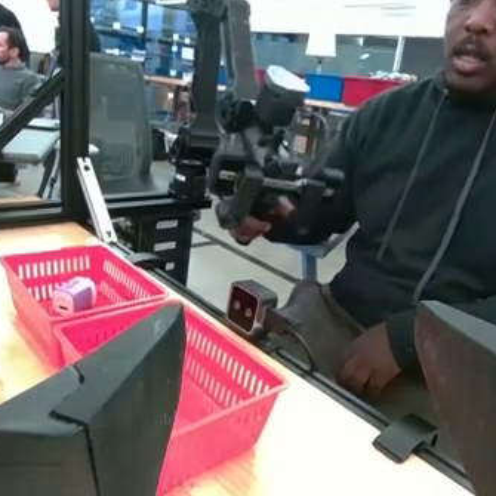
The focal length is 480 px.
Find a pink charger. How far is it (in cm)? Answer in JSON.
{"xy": [74, 296], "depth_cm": 47.4}
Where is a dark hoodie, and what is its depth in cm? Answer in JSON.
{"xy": [489, 197], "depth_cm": 56.2}
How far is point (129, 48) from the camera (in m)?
4.097
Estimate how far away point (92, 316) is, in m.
0.389
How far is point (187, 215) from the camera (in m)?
0.929
